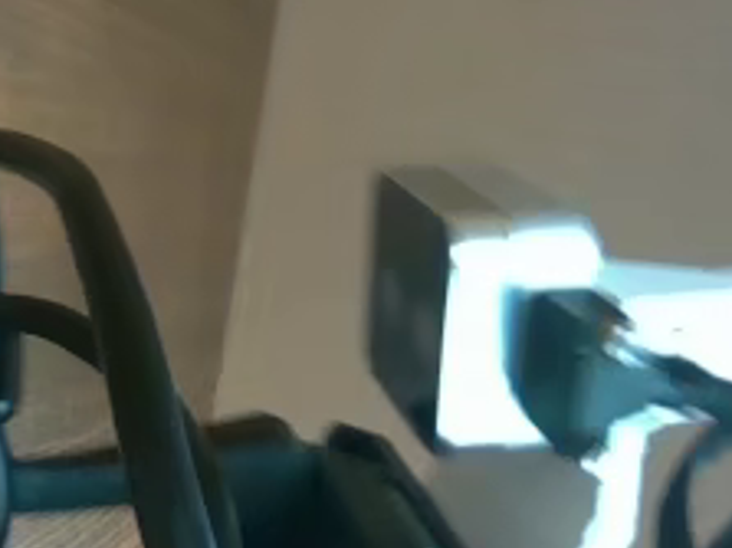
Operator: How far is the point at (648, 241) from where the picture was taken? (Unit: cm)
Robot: The point at (648, 241) appears at a camera distance of 81.2 centimeters.
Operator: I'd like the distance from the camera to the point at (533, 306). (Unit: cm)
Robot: The range from the camera to the point at (533, 306) is 17.4 centimeters.
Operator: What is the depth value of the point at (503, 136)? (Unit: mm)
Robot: Looking through the camera, the point at (503, 136) is about 828 millimeters away.
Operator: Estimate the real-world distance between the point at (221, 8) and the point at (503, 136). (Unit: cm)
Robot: The 3D distance between the point at (221, 8) and the point at (503, 136) comes to 23.7 centimeters.
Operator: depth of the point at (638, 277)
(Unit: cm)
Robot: From the lens, the point at (638, 277) is about 17.7 centimeters away.
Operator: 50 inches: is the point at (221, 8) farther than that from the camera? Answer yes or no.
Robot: no
